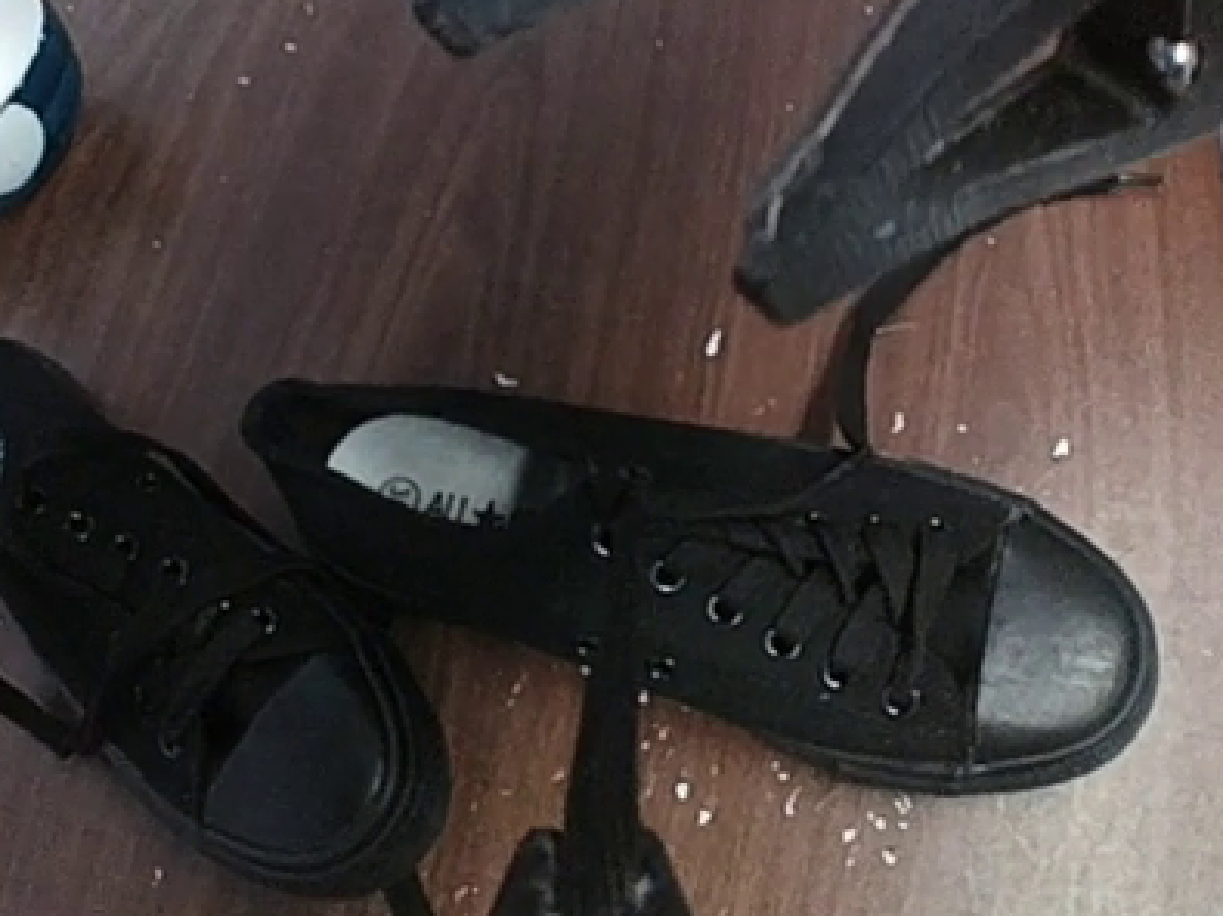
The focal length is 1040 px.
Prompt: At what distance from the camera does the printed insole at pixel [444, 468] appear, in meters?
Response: 0.26 meters

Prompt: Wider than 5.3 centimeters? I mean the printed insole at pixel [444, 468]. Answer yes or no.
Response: No

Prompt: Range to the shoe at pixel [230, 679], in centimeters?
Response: 26 centimeters

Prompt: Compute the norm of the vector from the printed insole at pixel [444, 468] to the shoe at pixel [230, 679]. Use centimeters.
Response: 8 centimeters

